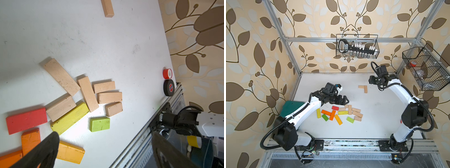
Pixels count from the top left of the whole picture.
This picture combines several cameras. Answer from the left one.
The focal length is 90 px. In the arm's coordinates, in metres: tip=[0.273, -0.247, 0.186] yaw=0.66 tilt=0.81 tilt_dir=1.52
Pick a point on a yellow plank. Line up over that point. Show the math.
Yellow plank: pixel (70, 117)
Spot straight below the gripper: (68, 113)
Offset right in the image ~ 0.006 m
Offset up in the image ~ -0.011 m
Image right, in the arm's axes = (cos(yaw), sin(yaw)) = (cos(0.66), sin(0.66)) = (0.790, 0.613)
Image up, in the arm's axes = (-sin(yaw), cos(yaw)) = (-0.613, 0.790)
Move = offset right * image right + offset up * image up = 0.006 * (0.790, 0.613) + (-0.011) * (-0.613, 0.790) = (0.011, -0.005) m
New position = tip + move = (0.273, -0.247) + (0.011, -0.005) = (0.284, -0.252) m
Length of the move = sqrt(0.011**2 + (-0.005)**2) = 0.012 m
Lined up to begin with (within 0.02 m)? 0.012 < 0.02, so yes
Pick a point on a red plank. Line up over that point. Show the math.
Red plank: pixel (25, 120)
Spot straight below the gripper: (68, 113)
Offset right in the image ~ -0.077 m
Offset up in the image ~ -0.005 m
Image right, in the arm's axes = (cos(yaw), sin(yaw)) = (cos(0.66), sin(0.66)) = (0.790, 0.613)
Image up, in the arm's axes = (-sin(yaw), cos(yaw)) = (-0.613, 0.790)
Move = offset right * image right + offset up * image up = -0.077 * (0.790, 0.613) + (-0.005) * (-0.613, 0.790) = (-0.058, -0.051) m
New position = tip + move = (0.273, -0.247) + (-0.058, -0.051) = (0.215, -0.298) m
Length of the move = sqrt((-0.058)**2 + (-0.051)**2) = 0.077 m
Lined up to begin with (within 0.02 m)? 0.077 >= 0.02, so no
